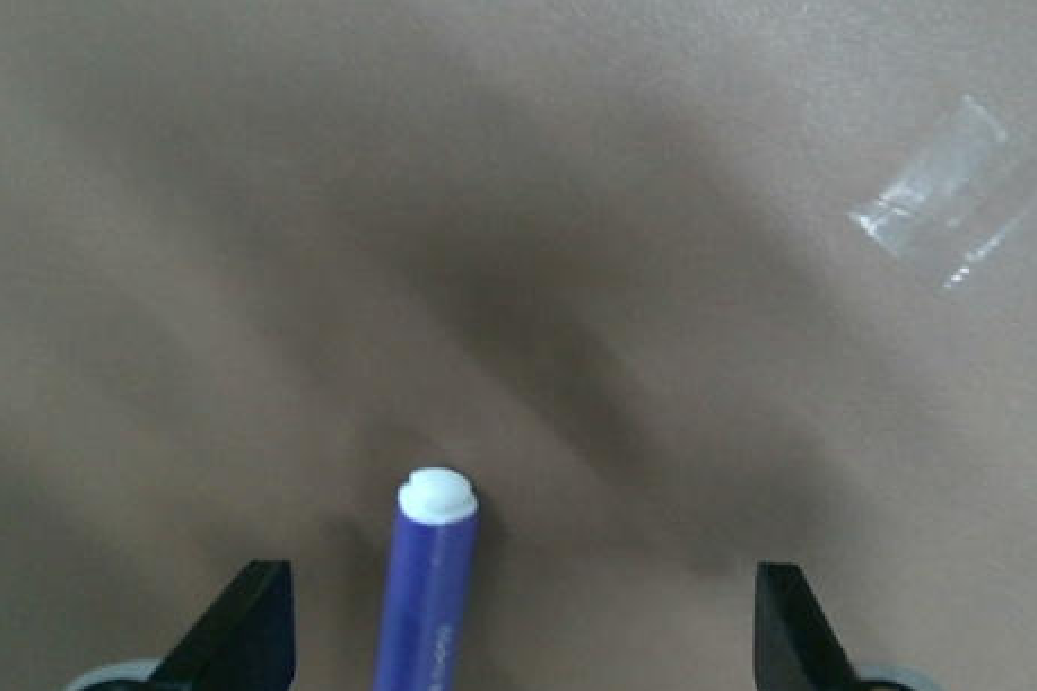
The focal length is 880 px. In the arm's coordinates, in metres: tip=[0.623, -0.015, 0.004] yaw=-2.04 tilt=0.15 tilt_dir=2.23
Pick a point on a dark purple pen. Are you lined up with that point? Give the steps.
Dark purple pen: pixel (425, 635)
Spot straight below the gripper: (530, 560)
Offset right in the picture ≈ -0.020 m
Offset up in the picture ≈ -0.012 m
Picture right, in the arm's axes = (cos(yaw), sin(yaw)) = (cos(-2.04), sin(-2.04)) = (-0.452, -0.892)
Picture up, in the arm's axes = (-sin(yaw), cos(yaw)) = (0.892, -0.452)
Move = offset right × picture right + offset up × picture up = -0.020 × (-0.452, -0.892) + (-0.012) × (0.892, -0.452) = (-0.002, 0.023) m
New position = tip + move = (0.623, -0.015) + (-0.002, 0.023) = (0.621, 0.008) m
Distance to move = √((-0.002)² + 0.023²) = 0.023 m
Lined up (within 0.02 m)? 0.023 ≥ 0.02, so no
